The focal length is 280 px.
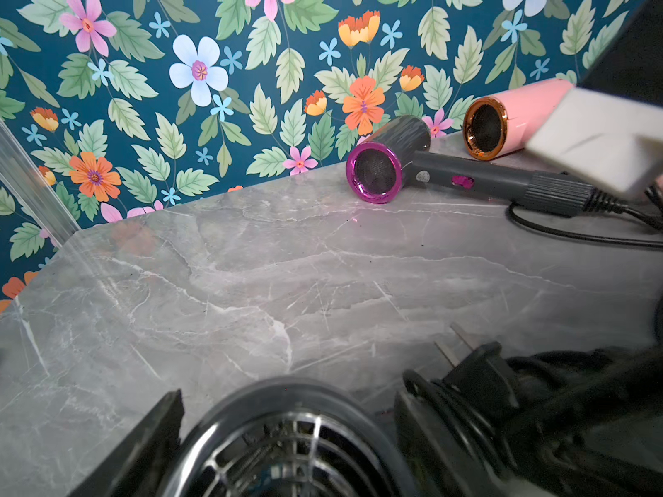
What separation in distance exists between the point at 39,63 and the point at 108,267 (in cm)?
31.0

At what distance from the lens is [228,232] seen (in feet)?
1.187

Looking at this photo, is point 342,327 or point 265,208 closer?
point 342,327

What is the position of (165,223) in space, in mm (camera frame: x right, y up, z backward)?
(-268, 38, -414)

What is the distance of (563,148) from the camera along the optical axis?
4.38 inches

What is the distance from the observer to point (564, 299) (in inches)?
9.10

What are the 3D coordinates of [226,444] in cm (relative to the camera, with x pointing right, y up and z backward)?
(-3.1, -5.4, -7.8)

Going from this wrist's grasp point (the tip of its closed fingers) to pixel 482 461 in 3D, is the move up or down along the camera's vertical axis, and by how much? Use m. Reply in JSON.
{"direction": "down", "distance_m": 0.032}

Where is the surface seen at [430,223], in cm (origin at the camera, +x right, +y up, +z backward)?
(10.5, 2.6, -32.0)

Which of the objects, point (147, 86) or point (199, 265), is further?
point (147, 86)

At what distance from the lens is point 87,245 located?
0.399m

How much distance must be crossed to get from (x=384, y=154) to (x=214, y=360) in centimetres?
29.1

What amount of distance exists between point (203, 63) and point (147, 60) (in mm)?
81

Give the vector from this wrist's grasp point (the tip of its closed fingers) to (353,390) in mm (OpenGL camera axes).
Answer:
(26, -40, -98)

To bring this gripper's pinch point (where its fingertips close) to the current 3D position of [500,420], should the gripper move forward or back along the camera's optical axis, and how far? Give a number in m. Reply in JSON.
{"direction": "forward", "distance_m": 0.032}

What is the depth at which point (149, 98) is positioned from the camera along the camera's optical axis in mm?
411

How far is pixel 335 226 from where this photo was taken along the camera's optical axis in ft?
1.107

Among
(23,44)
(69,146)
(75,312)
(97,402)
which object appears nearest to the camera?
(97,402)

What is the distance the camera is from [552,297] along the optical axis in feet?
0.764

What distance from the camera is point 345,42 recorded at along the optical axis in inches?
16.88

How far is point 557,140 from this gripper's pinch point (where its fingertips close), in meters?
0.129

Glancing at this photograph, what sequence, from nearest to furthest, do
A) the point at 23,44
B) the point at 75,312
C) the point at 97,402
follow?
the point at 97,402 < the point at 75,312 < the point at 23,44

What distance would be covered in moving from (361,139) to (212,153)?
265 mm

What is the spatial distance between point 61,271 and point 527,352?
54.0 centimetres

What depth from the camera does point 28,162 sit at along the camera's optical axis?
1.368 feet

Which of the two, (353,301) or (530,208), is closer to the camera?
(353,301)

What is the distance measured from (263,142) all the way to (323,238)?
0.824ft
